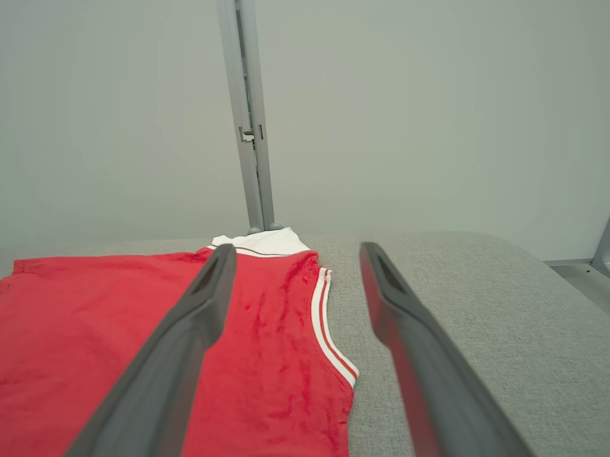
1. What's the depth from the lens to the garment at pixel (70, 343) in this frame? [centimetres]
27.9 centimetres.
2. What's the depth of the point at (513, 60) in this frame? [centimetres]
67.8 centimetres.
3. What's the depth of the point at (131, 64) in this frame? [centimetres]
64.1 centimetres.
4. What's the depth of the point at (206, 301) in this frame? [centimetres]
7.9 centimetres.
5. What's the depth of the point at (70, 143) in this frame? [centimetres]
71.1 centimetres.
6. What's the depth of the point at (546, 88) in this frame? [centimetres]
70.6 centimetres.
